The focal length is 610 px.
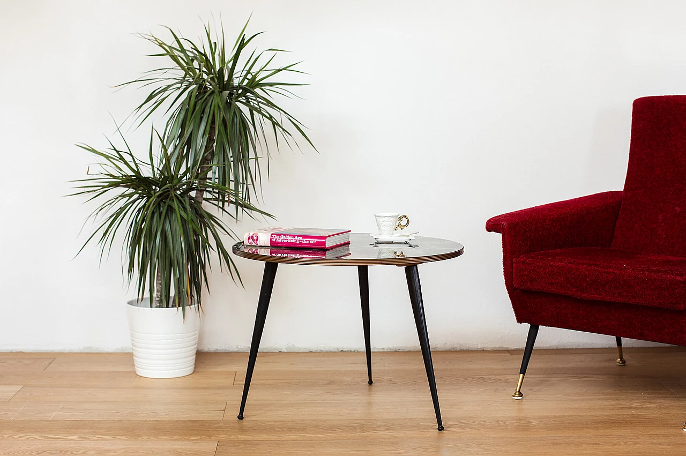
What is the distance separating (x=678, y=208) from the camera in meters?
2.31

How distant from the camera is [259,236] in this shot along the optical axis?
74.7 inches

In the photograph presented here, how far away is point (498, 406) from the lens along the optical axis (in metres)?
2.04

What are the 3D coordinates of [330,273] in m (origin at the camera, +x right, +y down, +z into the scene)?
(-0.06, 0.20, 2.78)

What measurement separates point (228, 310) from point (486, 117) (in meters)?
1.45

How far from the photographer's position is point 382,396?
2137 millimetres

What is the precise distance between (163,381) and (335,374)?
2.14ft

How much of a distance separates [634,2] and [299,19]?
4.91 feet

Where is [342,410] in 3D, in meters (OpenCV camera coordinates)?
(0.00, 0.59, 2.00)

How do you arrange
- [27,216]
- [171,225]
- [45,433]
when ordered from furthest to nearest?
1. [27,216]
2. [171,225]
3. [45,433]

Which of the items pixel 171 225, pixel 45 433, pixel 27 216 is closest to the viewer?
pixel 45 433

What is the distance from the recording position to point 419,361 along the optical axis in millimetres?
2572

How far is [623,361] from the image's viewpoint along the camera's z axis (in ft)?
8.29

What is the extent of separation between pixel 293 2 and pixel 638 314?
1.85 meters

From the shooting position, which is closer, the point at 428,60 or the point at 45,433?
the point at 45,433

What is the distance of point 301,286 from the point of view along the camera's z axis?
9.07ft

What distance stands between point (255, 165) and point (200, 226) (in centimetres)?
44

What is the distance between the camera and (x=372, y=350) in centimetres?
277

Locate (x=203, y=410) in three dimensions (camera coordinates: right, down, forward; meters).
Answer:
(-0.46, 0.60, 2.00)

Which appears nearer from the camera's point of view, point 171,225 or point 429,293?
point 171,225

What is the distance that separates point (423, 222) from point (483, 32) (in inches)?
34.7

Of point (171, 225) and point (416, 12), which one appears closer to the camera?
point (171, 225)

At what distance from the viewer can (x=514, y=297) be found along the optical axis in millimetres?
2102
